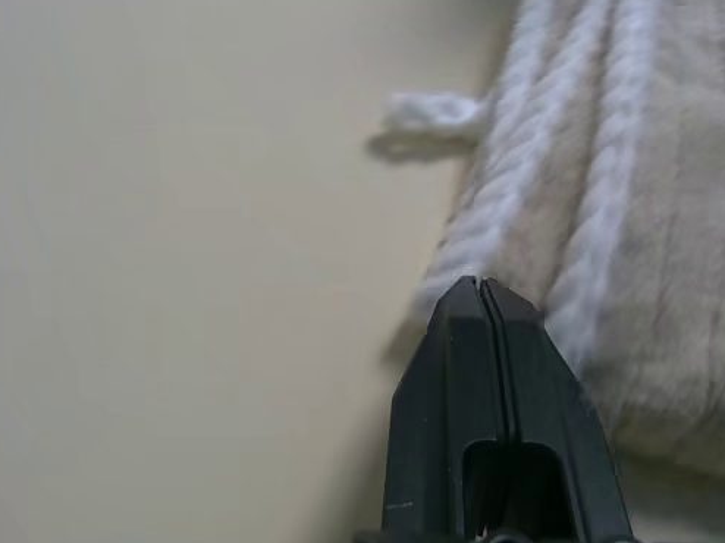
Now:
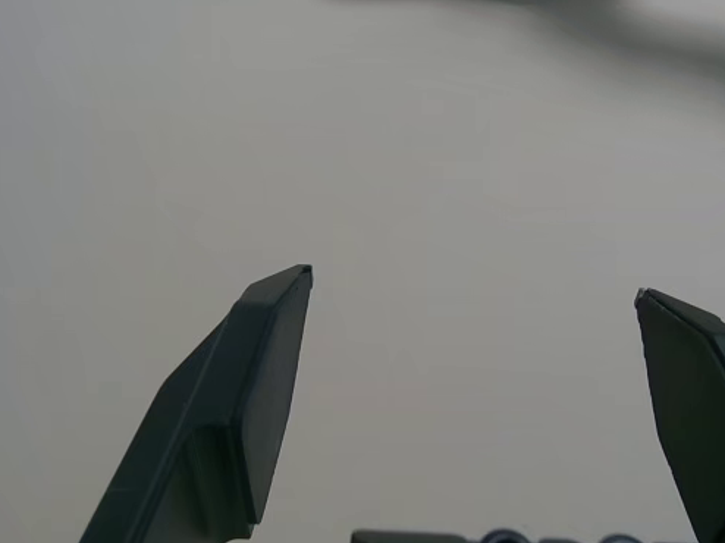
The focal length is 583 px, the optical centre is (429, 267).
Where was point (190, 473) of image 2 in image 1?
on the gripper
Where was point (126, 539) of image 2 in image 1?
on the gripper
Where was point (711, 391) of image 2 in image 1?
on the gripper
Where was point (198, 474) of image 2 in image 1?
on the gripper
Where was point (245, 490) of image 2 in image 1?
on the gripper
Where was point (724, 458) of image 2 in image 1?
on the gripper
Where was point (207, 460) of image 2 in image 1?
on the gripper
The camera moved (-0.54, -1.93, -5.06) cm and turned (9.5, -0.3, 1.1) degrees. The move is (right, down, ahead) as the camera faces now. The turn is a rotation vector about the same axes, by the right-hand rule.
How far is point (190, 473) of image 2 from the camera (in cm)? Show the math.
Match in image 1: it moves with the camera, so can't triangulate
Depth ≈ 7.6 cm
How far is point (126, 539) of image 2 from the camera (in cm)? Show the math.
Match in image 1: it moves with the camera, so can't triangulate
Depth ≈ 6.3 cm
